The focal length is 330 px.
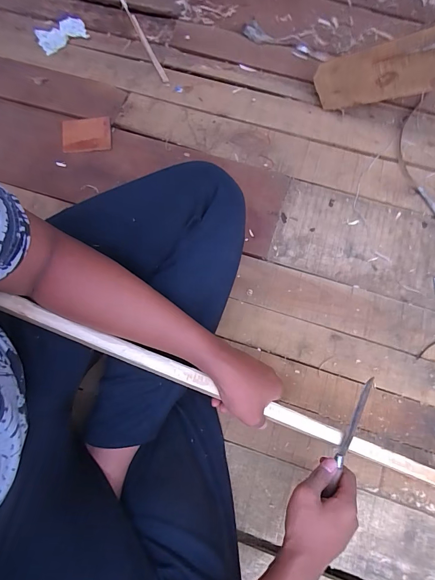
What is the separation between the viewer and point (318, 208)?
689 mm

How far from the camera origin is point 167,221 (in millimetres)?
423

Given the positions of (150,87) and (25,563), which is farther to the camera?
(150,87)

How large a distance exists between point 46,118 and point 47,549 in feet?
2.663

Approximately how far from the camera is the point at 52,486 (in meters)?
0.481

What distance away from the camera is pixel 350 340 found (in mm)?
595

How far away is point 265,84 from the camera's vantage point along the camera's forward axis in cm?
78.3

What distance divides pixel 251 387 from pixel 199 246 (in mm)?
188

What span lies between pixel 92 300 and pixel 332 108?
66.9cm

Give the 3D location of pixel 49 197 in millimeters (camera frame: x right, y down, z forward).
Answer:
(-348, -192, 693)

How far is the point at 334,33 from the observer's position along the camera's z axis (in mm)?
819

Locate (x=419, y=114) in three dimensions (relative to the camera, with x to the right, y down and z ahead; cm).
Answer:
(45.4, -39.3, 75.0)

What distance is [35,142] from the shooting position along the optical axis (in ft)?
2.420

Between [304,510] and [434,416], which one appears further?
[434,416]

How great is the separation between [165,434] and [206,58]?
82.4cm

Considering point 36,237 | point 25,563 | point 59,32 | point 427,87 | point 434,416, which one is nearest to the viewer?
point 36,237

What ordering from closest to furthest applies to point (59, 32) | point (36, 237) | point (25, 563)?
point (36, 237) < point (25, 563) < point (59, 32)

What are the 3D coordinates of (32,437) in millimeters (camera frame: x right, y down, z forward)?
(-275, 219, 499)

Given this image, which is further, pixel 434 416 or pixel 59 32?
pixel 59 32

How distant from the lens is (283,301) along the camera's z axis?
0.618 meters

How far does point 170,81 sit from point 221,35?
175mm

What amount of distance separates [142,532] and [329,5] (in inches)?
47.46

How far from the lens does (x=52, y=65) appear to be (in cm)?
80.4
